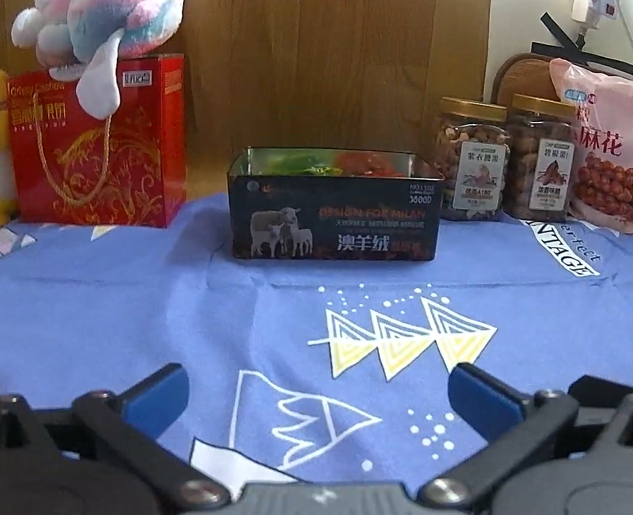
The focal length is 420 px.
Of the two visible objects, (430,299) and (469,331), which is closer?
(469,331)

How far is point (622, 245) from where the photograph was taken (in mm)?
434

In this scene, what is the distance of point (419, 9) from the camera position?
0.459 metres

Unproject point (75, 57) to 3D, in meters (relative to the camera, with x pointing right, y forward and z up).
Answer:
(-0.259, 0.351, 0.216)

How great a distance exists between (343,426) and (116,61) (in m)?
0.375

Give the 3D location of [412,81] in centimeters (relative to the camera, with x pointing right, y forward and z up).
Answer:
(12.9, 51.4, 23.9)

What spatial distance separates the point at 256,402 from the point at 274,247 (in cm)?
18.0

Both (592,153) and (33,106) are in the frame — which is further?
(592,153)

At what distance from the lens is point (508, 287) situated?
1.156 feet

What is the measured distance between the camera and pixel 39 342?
26.5 cm

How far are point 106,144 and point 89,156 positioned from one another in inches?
1.12

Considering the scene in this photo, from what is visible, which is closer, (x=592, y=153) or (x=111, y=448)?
(x=111, y=448)

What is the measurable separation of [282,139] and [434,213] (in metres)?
0.257

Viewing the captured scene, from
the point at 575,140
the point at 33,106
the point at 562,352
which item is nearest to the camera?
the point at 562,352

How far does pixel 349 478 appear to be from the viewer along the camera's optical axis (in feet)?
0.637

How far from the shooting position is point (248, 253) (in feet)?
1.283

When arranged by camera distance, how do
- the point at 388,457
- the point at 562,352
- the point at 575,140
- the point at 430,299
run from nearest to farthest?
the point at 388,457
the point at 562,352
the point at 430,299
the point at 575,140

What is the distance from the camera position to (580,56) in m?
0.487

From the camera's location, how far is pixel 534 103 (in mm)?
454

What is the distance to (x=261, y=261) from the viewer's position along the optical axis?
1.249 ft

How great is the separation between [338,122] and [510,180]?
9.63 inches

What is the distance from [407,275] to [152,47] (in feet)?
1.192

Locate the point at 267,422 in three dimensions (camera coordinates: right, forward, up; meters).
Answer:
(-0.029, 0.224, -0.095)
